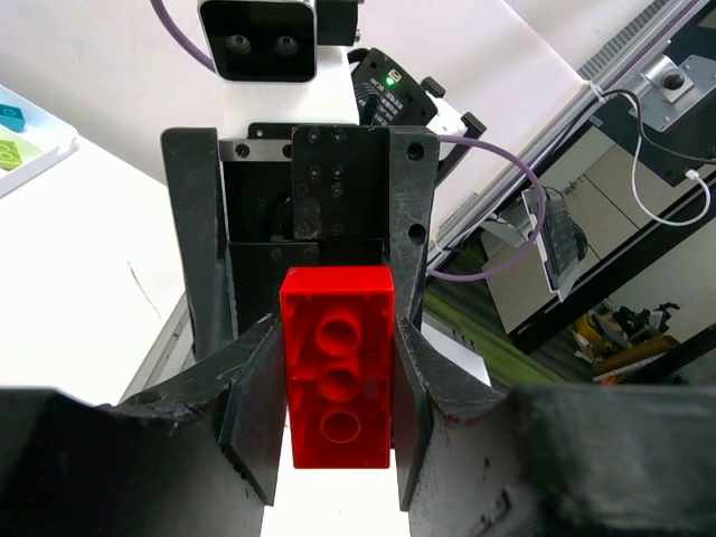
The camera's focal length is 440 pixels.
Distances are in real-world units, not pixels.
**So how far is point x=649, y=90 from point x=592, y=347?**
~169.1 inches

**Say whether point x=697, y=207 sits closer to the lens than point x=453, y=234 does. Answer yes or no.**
no

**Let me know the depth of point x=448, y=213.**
~32.1 inches

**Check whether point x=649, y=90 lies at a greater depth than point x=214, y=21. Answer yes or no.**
yes

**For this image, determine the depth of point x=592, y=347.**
~171.5 inches

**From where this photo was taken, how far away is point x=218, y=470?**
~2.7 inches

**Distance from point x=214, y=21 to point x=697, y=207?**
~135.5 inches

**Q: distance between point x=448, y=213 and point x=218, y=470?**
~30.8 inches

